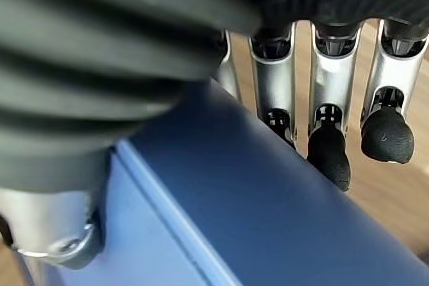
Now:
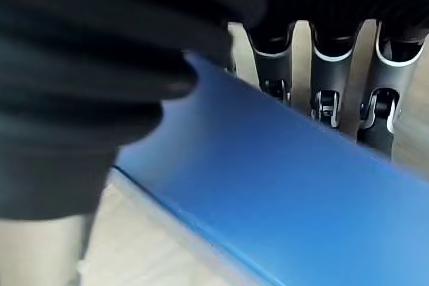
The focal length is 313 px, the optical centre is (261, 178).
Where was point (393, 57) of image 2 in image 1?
on the gripper
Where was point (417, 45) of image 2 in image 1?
on the gripper
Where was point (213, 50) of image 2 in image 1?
on the gripper
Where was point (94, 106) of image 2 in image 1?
on the gripper
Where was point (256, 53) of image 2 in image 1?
on the gripper
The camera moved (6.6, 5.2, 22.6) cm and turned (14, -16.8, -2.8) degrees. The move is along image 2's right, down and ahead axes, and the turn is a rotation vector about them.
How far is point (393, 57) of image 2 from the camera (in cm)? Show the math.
Same point in image 1: it moves with the camera, so can't triangulate
Depth ≈ 10.6 cm
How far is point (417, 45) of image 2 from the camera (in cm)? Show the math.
Same point in image 1: it moves with the camera, so can't triangulate
Depth ≈ 10.1 cm
